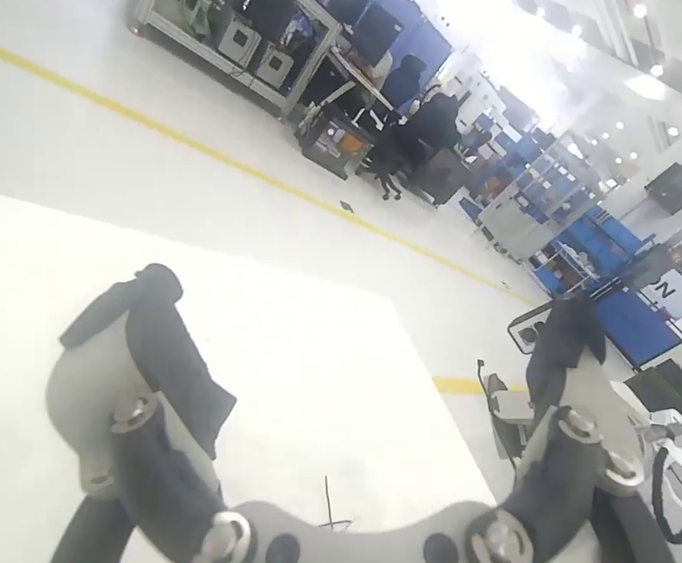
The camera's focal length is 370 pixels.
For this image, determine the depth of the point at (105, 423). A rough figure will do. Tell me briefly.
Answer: From where the picture was taken, the point at (105, 423) is about 0.08 m away.
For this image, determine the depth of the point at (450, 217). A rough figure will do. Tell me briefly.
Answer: From where the picture was taken, the point at (450, 217) is about 5.08 m away.
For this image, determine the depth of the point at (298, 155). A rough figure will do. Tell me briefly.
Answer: From where the picture was taken, the point at (298, 155) is about 3.05 m away.
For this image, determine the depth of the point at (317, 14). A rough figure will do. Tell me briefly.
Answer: From where the picture was taken, the point at (317, 14) is about 2.88 m away.
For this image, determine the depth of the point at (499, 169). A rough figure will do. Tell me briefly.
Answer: From where the picture was taken, the point at (499, 169) is about 6.06 m away.
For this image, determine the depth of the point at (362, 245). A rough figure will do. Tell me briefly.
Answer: From where the picture was taken, the point at (362, 245) is about 2.69 m away.
